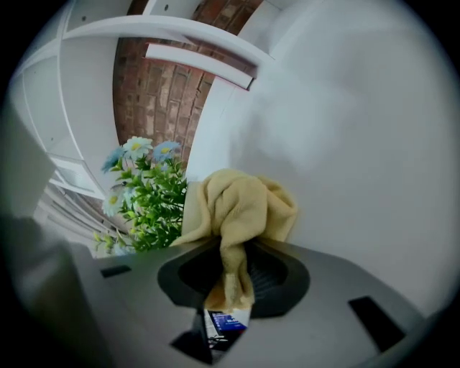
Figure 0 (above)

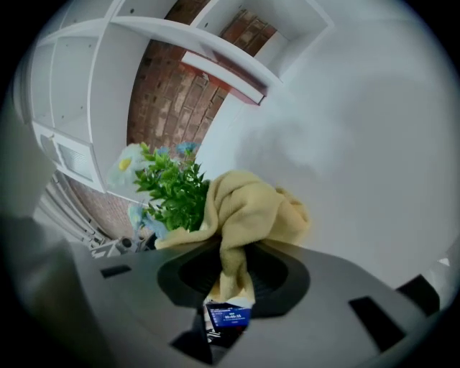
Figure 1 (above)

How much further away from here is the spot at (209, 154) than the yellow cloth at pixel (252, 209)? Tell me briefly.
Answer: It's 0.482 m deeper.
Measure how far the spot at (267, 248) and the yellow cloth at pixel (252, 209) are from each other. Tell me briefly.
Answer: Looks like 0.037 m.
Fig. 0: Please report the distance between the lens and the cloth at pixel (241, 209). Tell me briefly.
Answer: Depth: 0.099 m.
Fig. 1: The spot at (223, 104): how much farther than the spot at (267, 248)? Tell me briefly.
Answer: The spot at (223, 104) is 0.339 m farther back.
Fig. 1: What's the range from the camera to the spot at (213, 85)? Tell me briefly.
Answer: 0.404 m, roughly.
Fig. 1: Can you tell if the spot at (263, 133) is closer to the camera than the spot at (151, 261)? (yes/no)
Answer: no
